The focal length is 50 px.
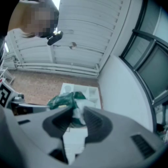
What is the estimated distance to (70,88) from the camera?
119.6cm

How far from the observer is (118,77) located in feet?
3.553

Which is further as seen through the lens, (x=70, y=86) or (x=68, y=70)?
(x=68, y=70)

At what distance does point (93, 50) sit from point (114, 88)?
1.330 meters

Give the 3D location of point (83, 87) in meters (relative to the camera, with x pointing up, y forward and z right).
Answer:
(-0.085, 1.347, -0.012)

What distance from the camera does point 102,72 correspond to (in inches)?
72.00

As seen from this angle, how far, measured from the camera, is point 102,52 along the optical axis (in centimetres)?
150.8

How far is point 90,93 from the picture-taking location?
1.528 meters

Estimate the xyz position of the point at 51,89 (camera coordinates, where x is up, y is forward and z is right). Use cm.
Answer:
(-19.4, 132.7, -98.1)

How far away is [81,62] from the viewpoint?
181.9 cm

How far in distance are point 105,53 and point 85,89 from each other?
4.442 ft

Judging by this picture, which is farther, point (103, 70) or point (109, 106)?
point (103, 70)

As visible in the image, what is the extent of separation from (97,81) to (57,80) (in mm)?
1536

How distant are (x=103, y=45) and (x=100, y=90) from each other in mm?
1530

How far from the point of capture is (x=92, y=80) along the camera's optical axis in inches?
78.01

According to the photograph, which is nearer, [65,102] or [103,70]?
[65,102]

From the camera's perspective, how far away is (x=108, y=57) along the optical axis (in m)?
1.473
